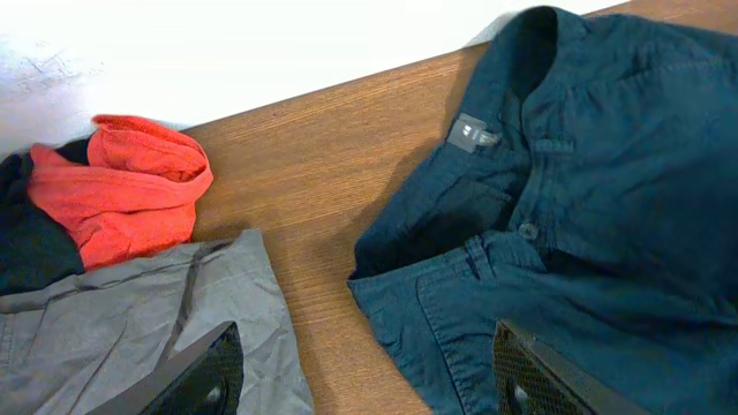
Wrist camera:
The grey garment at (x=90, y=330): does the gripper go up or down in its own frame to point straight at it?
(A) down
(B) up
(A) down
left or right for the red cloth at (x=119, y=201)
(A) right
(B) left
(B) left
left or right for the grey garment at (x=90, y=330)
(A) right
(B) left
(B) left
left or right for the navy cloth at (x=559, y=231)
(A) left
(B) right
(B) right
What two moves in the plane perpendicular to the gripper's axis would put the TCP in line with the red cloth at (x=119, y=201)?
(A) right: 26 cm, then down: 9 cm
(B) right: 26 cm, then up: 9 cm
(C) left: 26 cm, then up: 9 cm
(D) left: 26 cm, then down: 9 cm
(D) left: 26 cm, then down: 9 cm
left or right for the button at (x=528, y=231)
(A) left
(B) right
(B) right
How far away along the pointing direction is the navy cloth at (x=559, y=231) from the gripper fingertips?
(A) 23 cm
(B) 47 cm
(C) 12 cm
(A) 23 cm
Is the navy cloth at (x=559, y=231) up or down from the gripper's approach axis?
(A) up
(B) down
(B) down
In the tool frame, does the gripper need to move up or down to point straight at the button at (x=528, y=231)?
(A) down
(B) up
(A) down
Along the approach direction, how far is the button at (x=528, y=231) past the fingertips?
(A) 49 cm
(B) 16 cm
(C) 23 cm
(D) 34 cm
(C) 23 cm
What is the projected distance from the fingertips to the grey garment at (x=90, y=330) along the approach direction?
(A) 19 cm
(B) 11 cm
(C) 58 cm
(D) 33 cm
(A) 19 cm
